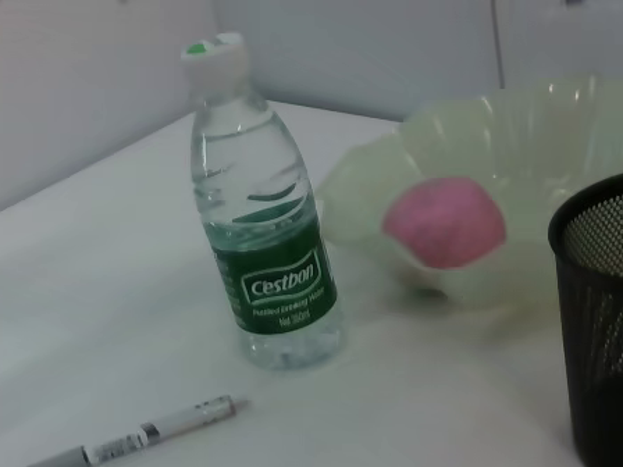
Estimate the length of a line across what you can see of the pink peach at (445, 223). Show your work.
Physical size ~ 5.3 cm
Edge pixels: (409, 248), (488, 195)
Size in the image = sqrt((488 - 409)**2 + (248 - 195)**2) = 95 px
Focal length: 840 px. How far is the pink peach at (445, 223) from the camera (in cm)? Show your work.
Distance from the camera = focal length * physical size / size in the image = 840 * 5.3 / 95 = 46.9 cm
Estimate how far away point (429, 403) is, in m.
0.419
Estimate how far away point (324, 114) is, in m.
0.794
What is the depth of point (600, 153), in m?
0.520
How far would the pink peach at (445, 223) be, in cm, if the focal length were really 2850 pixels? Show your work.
Distance from the camera = focal length * physical size / size in the image = 2850 * 5.3 / 95 = 159.0 cm
